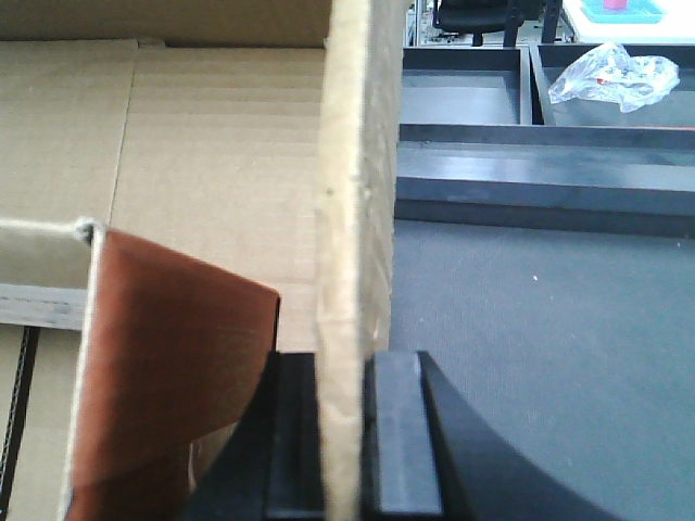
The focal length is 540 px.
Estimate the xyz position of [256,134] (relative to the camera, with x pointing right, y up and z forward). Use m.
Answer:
(-0.051, 0.061, 0.302)

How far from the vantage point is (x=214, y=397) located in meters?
0.170

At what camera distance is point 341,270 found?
0.254 ft

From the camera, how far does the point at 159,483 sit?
14.4 cm

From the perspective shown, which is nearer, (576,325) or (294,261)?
(294,261)

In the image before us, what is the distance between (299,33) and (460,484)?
0.277 m

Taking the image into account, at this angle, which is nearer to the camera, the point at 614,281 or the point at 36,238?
the point at 36,238

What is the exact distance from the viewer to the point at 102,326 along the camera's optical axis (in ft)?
0.352

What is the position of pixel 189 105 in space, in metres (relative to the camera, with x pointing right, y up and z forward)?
(-0.091, 0.079, 0.309)

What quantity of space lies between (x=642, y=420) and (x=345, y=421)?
0.563 metres

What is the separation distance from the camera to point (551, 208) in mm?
717

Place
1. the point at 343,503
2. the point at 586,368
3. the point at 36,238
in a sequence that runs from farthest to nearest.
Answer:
the point at 586,368
the point at 36,238
the point at 343,503

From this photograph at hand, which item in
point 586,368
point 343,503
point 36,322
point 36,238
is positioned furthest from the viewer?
point 586,368

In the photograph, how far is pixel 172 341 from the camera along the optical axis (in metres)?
0.134

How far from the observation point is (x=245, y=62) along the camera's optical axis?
31.1cm

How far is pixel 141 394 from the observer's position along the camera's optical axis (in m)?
0.122

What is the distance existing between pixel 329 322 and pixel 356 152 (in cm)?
2.6

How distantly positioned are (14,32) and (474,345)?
526mm

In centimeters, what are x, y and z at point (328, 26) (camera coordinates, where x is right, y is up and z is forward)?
(-1.1, 11.7, 29.0)

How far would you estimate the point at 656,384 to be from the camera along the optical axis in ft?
1.845

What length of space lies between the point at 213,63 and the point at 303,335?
16.8 cm

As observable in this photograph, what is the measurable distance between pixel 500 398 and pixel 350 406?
54.5 centimetres

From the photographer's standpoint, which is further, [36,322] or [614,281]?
[614,281]
